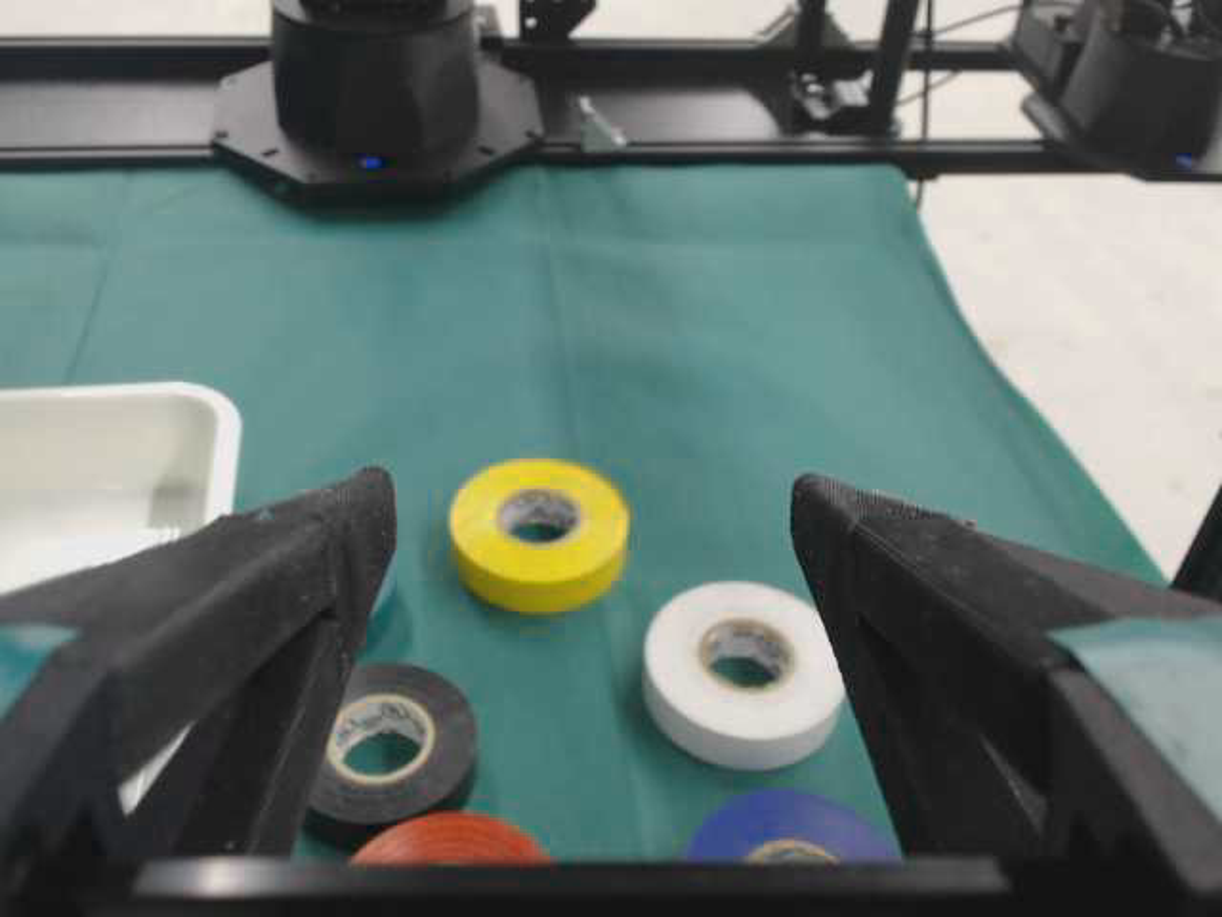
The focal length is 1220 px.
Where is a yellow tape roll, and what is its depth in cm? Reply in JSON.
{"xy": [537, 524], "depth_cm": 52.8}
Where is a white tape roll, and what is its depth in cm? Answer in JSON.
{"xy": [745, 726], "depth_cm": 43.0}
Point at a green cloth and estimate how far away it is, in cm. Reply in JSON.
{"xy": [711, 333], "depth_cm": 65.2}
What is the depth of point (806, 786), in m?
0.44
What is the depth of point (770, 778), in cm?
43.7
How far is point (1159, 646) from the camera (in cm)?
9.5
